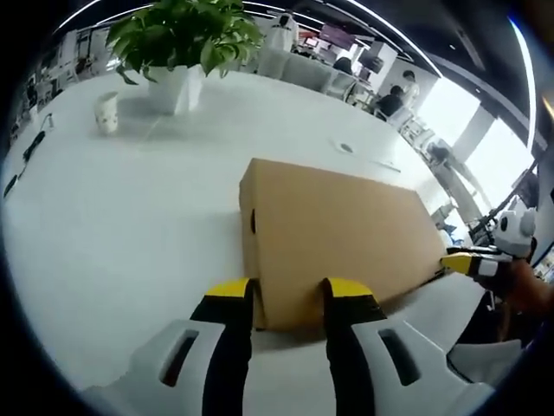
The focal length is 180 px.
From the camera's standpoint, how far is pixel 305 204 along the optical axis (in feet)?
0.515

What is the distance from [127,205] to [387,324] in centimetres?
29.6

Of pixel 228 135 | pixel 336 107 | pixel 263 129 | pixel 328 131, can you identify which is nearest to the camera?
pixel 228 135

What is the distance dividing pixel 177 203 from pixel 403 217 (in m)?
0.303

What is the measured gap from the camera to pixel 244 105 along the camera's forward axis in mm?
469

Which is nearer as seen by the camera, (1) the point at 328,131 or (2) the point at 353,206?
(2) the point at 353,206

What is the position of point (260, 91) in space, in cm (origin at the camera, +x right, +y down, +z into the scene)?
(-9.2, -41.1, 59.4)

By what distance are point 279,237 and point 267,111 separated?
45.7 centimetres

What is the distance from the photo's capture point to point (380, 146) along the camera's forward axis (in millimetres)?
625

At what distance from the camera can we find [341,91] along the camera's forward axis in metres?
2.257

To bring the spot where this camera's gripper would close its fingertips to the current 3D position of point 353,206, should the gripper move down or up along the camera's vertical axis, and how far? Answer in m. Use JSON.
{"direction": "up", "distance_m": 0.045}

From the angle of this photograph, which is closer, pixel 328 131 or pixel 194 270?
pixel 194 270

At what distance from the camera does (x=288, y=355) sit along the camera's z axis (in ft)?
0.474

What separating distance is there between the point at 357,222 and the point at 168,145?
0.333 meters

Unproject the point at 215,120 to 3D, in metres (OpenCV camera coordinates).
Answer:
(-0.159, -0.185, 0.373)

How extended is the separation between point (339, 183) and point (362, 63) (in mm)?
3997

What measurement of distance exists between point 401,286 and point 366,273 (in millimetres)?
51

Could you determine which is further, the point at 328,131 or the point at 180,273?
the point at 328,131

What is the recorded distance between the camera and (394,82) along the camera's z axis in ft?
13.604

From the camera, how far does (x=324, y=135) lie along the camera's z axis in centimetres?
49.1

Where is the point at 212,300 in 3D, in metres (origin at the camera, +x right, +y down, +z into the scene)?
(-0.038, 0.052, 0.081)

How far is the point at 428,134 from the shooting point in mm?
2593

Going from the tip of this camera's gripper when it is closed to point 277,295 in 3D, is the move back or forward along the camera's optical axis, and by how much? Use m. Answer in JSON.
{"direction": "back", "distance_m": 0.019}

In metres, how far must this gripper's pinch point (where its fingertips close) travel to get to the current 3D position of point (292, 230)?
0.033

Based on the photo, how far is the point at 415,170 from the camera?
0.646 metres

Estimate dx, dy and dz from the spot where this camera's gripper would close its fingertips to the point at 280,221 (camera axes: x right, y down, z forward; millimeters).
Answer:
(-1, -35, 14)

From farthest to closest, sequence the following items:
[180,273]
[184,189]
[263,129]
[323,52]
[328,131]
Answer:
[323,52], [328,131], [263,129], [184,189], [180,273]
